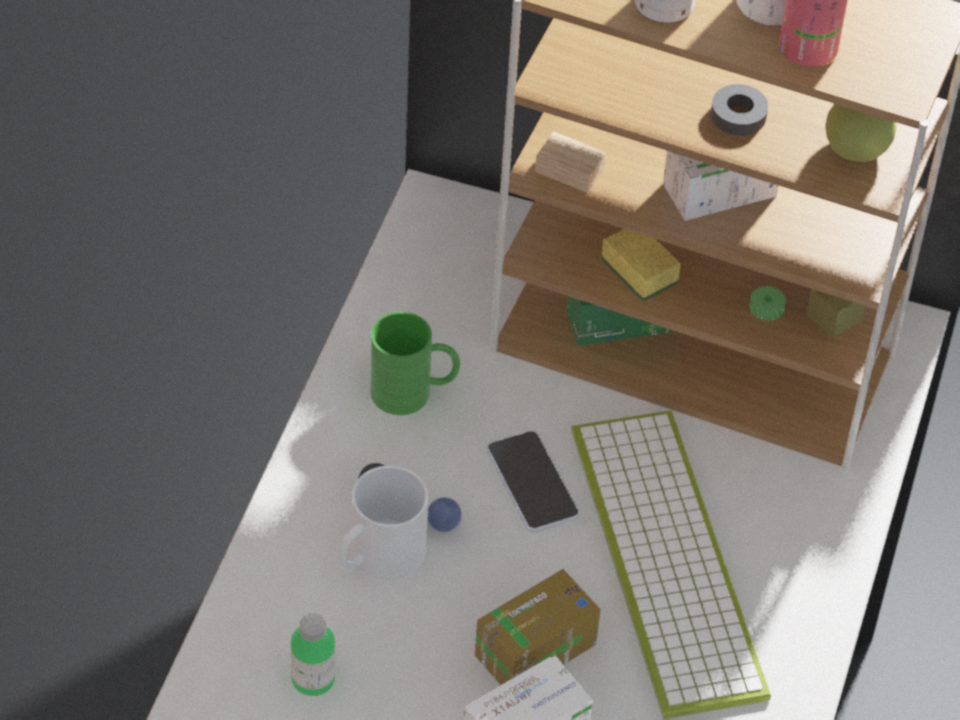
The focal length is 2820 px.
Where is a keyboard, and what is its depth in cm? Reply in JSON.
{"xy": [669, 565], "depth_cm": 337.8}
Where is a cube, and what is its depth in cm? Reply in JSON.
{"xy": [833, 312], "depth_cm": 339.6}
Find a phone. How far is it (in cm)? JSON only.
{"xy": [532, 481], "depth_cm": 346.1}
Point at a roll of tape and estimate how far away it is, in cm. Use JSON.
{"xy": [738, 120], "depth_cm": 321.3}
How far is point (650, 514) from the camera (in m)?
3.42
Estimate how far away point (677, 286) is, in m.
3.47
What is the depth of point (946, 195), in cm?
355.2
